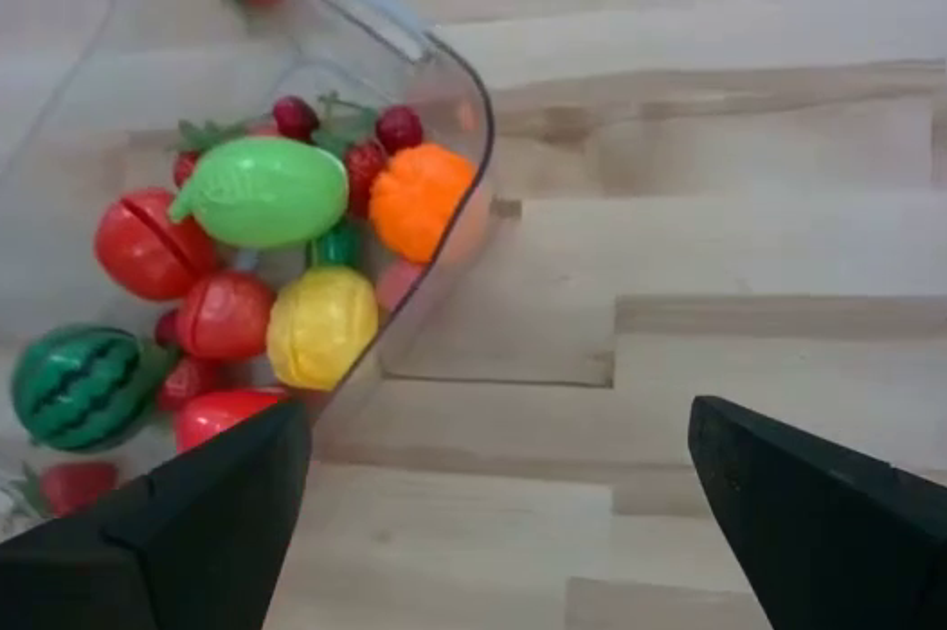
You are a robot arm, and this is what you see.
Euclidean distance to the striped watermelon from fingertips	23.7 cm
